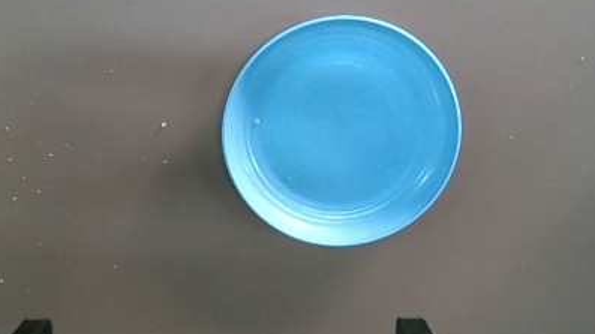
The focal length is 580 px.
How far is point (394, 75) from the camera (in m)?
0.487
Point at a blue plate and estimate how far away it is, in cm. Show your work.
Position in the image: (342, 123)
Edges: (222, 131), (460, 131)
Apparent size = 460 - 222 = 238 px
Physical size: about 19.8 cm
Distance from the camera = focal length * physical size / apparent size = 580 * 19.8 / 238 = 48.3 cm
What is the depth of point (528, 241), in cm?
53.6
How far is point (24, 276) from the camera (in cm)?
53.2
